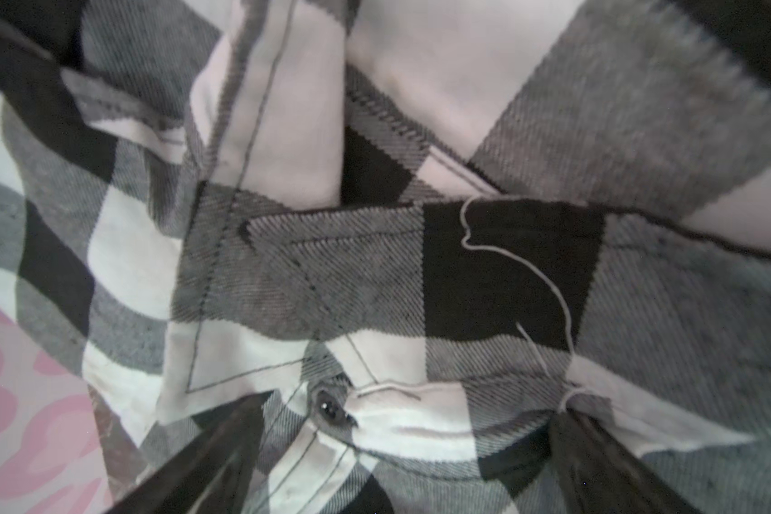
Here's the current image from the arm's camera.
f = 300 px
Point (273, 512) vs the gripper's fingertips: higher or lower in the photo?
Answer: Lower
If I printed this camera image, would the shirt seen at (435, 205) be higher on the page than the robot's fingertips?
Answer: Yes
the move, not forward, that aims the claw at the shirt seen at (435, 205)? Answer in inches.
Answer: Right: 0.3 inches and up: 2.5 inches
